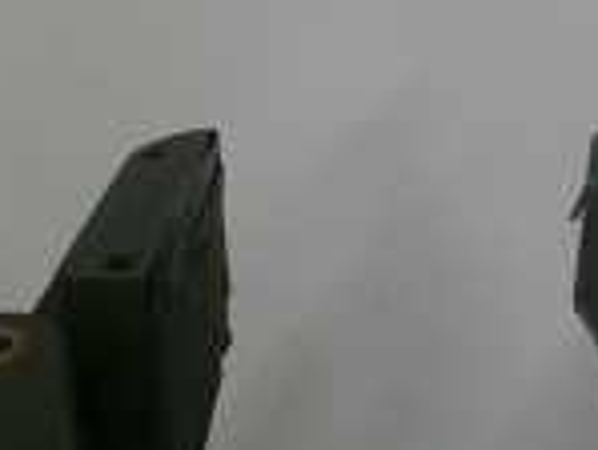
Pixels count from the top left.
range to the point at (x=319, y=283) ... 155 millimeters
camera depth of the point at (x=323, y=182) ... 160 millimeters
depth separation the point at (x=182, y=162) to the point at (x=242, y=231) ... 59 millimeters
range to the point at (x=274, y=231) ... 158 millimeters
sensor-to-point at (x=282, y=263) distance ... 156 millimeters
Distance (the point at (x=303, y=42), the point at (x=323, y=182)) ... 29 millimeters
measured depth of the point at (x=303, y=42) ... 168 millimeters
